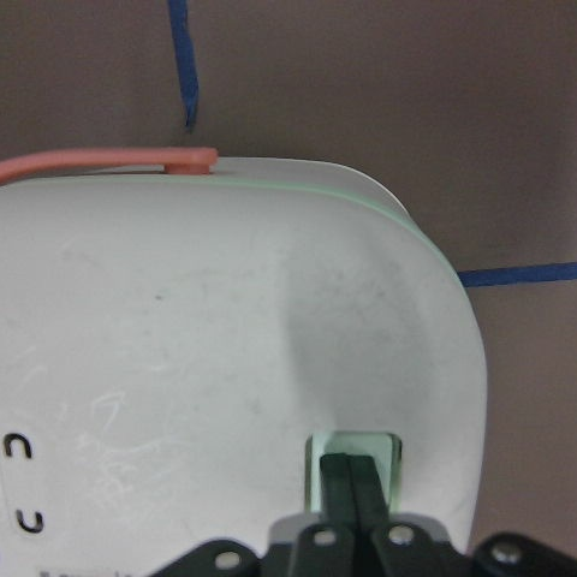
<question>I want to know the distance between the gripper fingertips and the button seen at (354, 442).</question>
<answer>The fingertips are 22 millimeters from the button seen at (354, 442).</answer>
